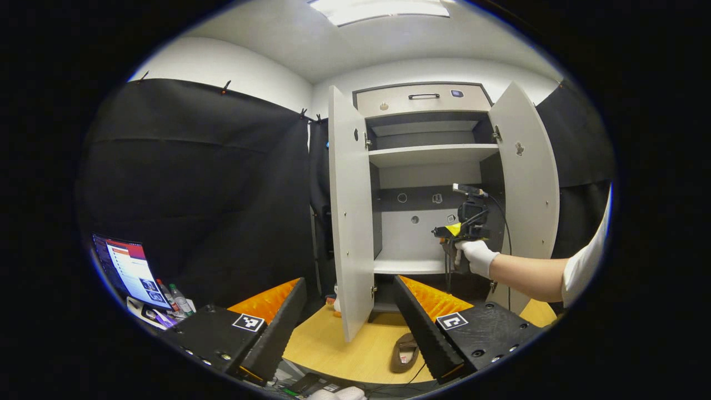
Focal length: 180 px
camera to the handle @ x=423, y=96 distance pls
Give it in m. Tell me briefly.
The estimated depth of the handle @ x=423, y=96 from the camera is 0.483 m.

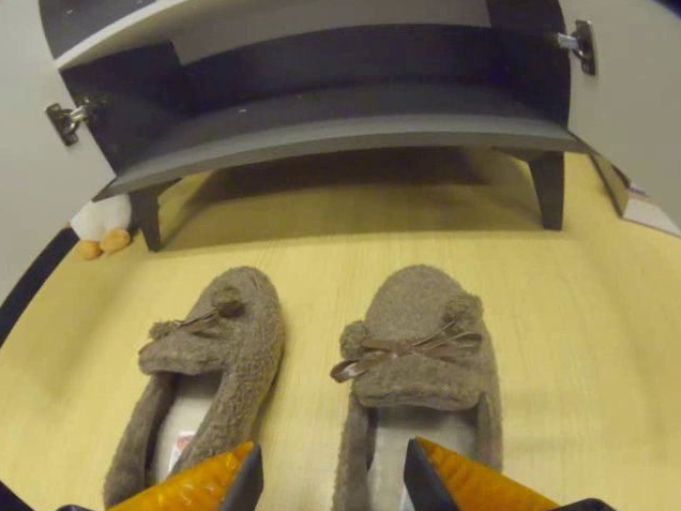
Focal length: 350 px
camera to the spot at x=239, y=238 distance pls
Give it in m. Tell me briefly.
The estimated depth of the spot at x=239, y=238 from the camera is 0.386 m.

